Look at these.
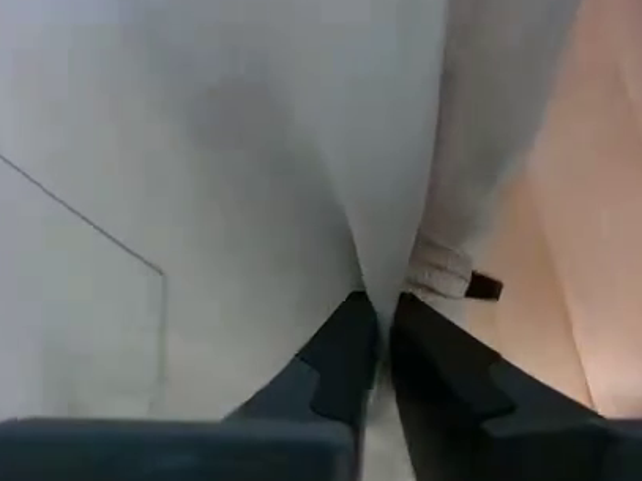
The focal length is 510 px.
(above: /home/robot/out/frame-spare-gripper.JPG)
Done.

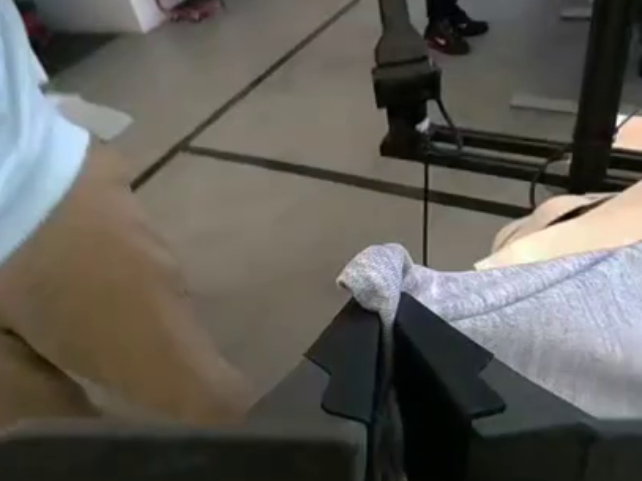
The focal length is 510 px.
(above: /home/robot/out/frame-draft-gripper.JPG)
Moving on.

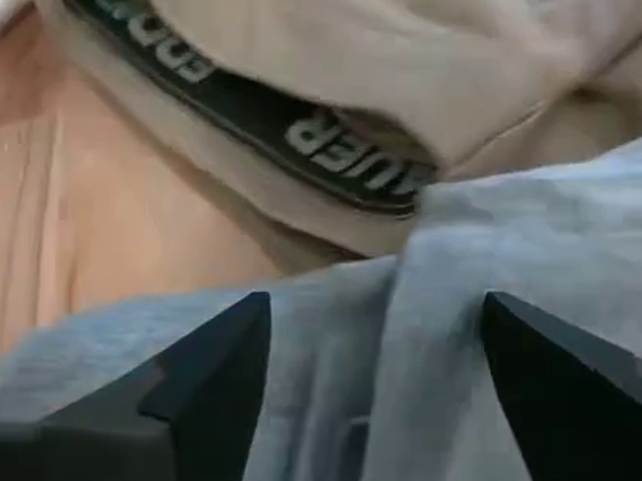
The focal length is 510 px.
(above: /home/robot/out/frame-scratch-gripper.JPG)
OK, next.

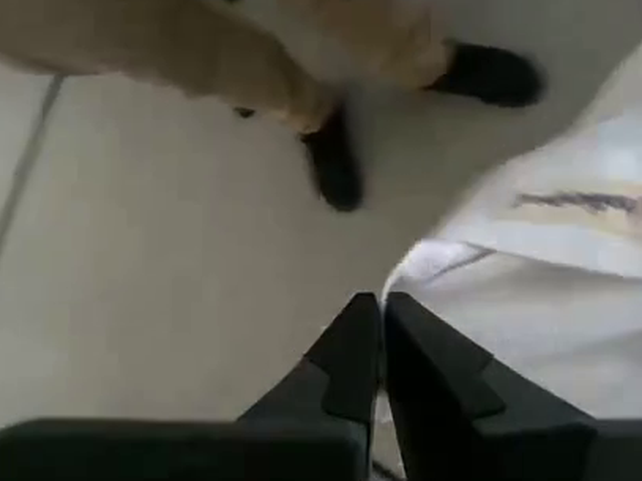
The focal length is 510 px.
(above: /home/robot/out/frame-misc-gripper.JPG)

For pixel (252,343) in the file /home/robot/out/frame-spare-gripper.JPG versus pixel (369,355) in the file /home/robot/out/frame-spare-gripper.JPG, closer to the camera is pixel (369,355) in the file /home/robot/out/frame-spare-gripper.JPG.
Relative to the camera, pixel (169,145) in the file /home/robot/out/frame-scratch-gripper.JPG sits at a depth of 22cm.
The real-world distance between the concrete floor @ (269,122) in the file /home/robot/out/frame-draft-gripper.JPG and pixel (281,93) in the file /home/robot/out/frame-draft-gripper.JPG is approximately 31cm.
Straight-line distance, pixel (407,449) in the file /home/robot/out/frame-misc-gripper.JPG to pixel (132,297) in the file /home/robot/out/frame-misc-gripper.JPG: 119cm.
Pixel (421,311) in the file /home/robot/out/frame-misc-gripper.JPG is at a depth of 9cm.
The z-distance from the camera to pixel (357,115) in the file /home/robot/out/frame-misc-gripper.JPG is 99cm.
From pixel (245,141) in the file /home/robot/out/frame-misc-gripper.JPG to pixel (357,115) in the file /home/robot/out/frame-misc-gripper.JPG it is 26cm.
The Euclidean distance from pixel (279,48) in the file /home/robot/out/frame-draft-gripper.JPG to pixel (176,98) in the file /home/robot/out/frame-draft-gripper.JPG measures 78cm.
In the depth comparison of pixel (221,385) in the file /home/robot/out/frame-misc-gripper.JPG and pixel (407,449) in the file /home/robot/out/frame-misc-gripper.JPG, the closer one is pixel (407,449) in the file /home/robot/out/frame-misc-gripper.JPG.
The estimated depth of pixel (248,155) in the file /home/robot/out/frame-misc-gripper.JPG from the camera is 109cm.
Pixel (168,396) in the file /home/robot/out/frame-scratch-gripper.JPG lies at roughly 6cm from the camera.
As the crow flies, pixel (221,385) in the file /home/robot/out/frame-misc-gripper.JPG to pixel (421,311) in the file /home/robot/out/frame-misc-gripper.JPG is 100cm.
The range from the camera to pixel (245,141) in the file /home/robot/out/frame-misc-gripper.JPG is 110cm.
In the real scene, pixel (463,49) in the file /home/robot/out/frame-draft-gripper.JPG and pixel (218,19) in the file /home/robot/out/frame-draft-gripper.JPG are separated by 215cm, point to point.
